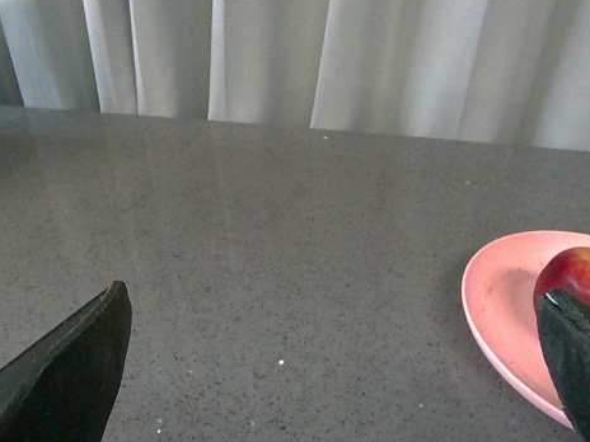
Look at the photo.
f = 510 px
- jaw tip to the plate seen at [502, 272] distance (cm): 41.2
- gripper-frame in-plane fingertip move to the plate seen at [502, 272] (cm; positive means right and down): 19.3, 22.2
